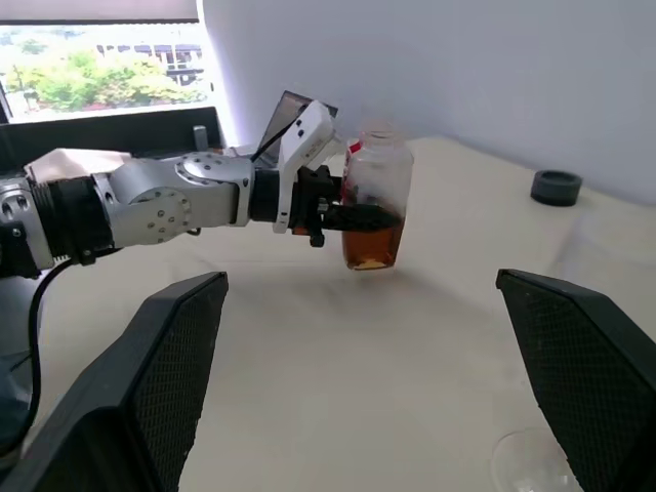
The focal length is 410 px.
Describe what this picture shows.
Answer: A robot arm grips a clear bottle of amber liquid over a pale tabletop, with a round black cap further back and a window at the upper left.
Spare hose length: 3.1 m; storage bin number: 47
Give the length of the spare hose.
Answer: 3.1 m
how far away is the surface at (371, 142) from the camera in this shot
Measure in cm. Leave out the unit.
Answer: 37.1
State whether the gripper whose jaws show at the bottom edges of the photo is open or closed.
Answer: It's open.
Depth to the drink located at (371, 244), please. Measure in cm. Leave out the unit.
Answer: 41.3
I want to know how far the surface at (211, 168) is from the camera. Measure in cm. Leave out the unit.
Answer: 34.2
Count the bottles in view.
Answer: There is one bottle.
